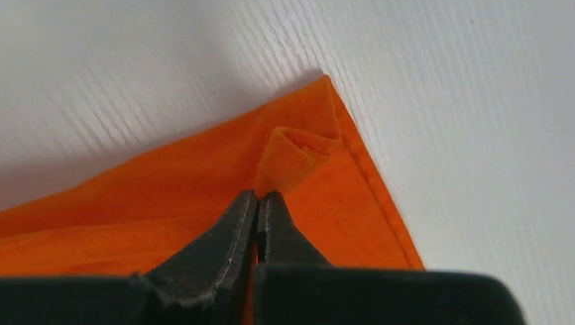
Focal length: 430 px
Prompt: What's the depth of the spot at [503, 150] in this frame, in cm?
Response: Approximately 21.7cm

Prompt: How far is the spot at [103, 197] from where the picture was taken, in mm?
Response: Approximately 190mm

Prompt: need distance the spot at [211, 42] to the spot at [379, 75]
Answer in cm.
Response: Approximately 7.6cm

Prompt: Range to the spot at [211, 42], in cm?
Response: Approximately 17.6cm

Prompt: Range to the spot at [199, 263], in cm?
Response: Approximately 8.4cm

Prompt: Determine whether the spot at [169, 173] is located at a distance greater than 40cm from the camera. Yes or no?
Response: No

